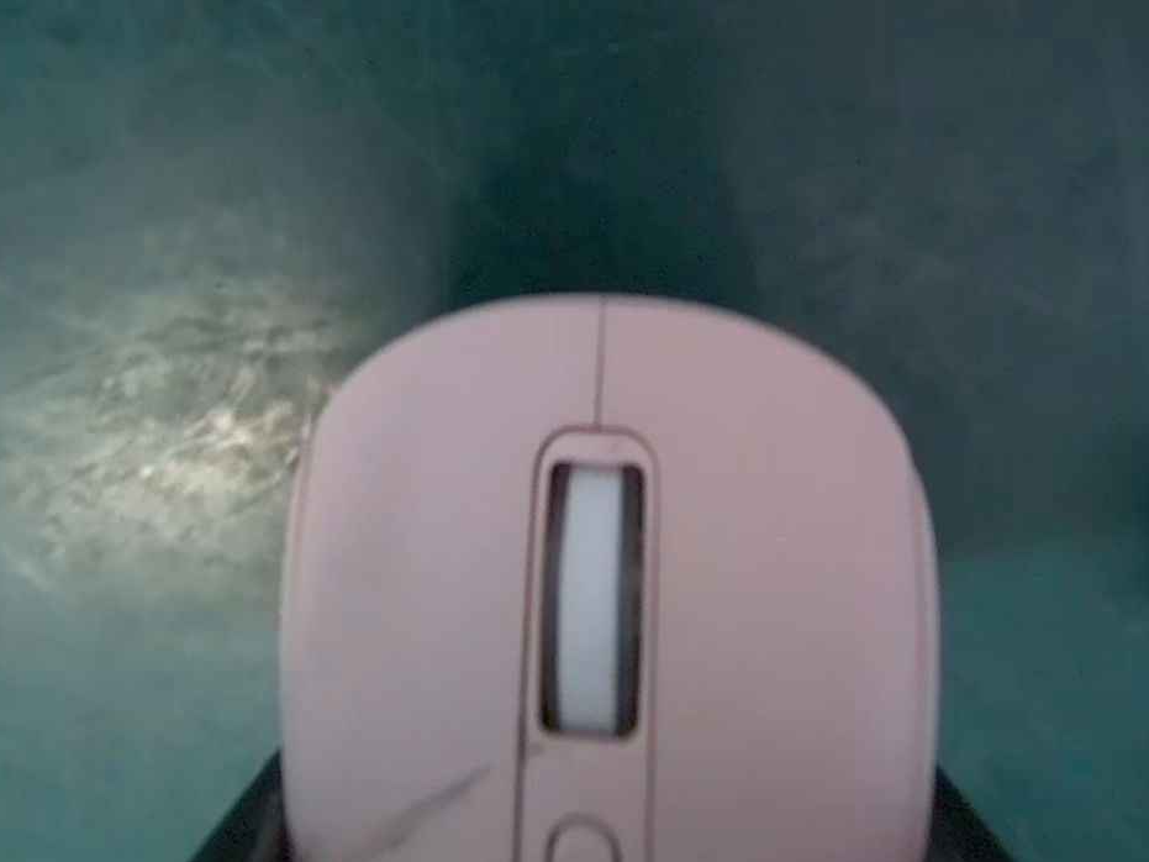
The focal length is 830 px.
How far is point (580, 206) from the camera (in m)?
0.102
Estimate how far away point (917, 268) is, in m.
0.108
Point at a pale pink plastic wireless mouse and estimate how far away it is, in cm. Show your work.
Position in the image: (607, 583)
Endpoints: (283, 690), (934, 690)
Apparent span = 934 - 283 = 651 px
Physical span ≈ 6.0 cm
Depth = focal length · physical span / apparent span = 830 · 6.0 / 651 = 7.6 cm
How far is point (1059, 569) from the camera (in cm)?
12.4
